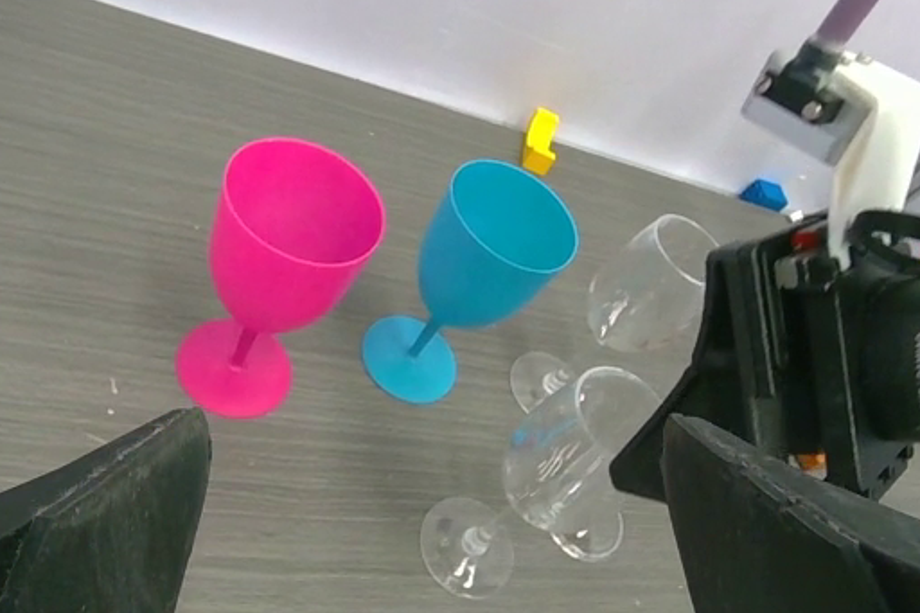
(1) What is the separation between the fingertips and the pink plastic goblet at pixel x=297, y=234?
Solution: 32.3 cm
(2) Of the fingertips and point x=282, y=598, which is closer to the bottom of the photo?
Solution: point x=282, y=598
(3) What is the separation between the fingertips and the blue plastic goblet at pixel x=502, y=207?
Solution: 35.9 cm
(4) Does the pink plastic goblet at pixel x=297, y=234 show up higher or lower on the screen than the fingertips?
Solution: higher
